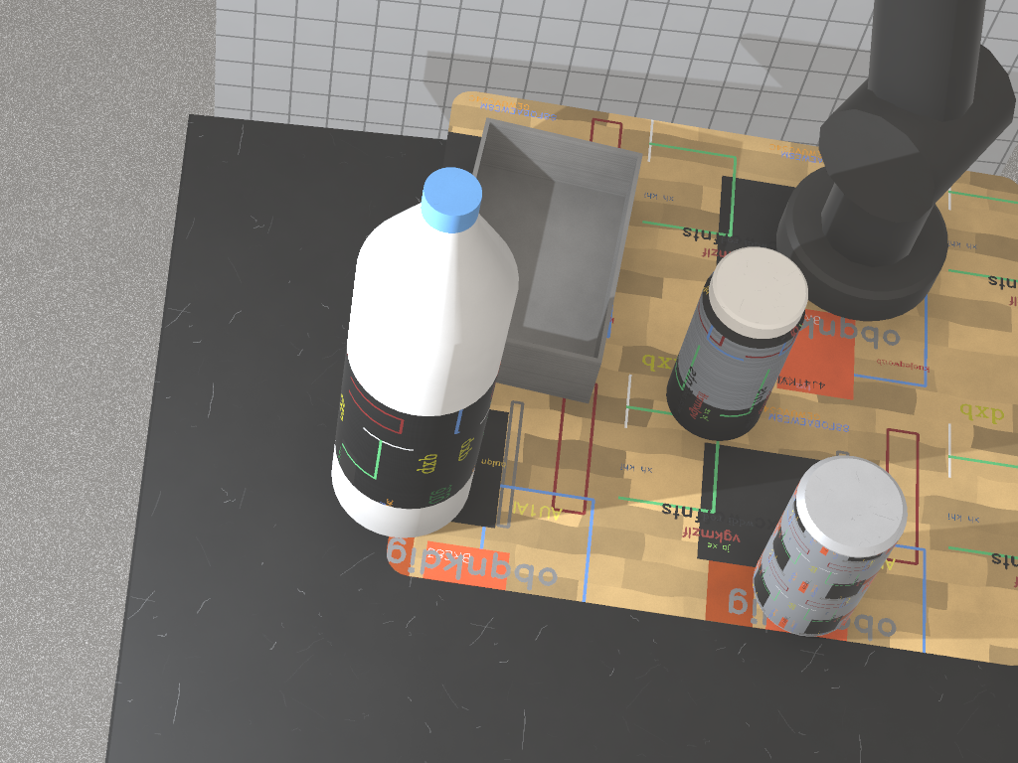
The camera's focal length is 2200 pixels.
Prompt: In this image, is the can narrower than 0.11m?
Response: Yes

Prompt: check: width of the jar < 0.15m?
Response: Yes

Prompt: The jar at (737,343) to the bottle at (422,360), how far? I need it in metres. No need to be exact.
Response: 0.2m

